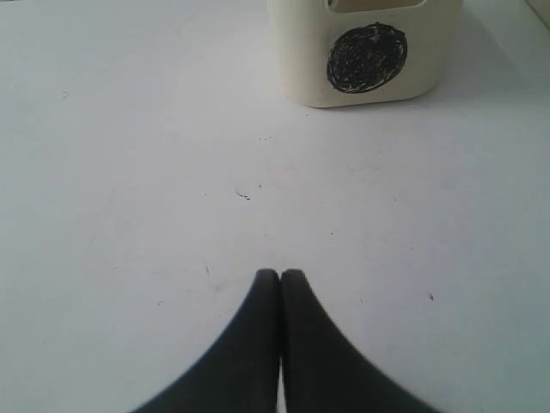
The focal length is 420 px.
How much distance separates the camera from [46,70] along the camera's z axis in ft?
1.623

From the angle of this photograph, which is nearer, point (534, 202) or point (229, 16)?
point (534, 202)

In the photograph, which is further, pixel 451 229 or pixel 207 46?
pixel 207 46

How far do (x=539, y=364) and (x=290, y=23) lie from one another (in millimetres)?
280

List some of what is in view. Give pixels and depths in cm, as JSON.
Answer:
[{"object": "circle bin", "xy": [300, 60], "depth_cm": 36.4}]

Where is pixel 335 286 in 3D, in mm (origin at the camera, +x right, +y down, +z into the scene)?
(38, 61, 258)

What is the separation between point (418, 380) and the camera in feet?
0.708

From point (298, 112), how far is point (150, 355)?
249mm

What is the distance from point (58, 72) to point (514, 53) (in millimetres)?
504

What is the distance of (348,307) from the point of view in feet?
0.813

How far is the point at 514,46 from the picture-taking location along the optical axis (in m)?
0.467

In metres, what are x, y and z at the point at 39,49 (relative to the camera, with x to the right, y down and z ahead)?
(-0.294, -0.174, 0.539)

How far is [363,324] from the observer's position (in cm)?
23.9

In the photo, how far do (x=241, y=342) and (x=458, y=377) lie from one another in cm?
18.1

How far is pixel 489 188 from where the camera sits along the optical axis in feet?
1.022

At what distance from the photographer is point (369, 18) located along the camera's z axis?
325 mm

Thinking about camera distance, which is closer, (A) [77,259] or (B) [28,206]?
(A) [77,259]

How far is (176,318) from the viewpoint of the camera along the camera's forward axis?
0.821 feet
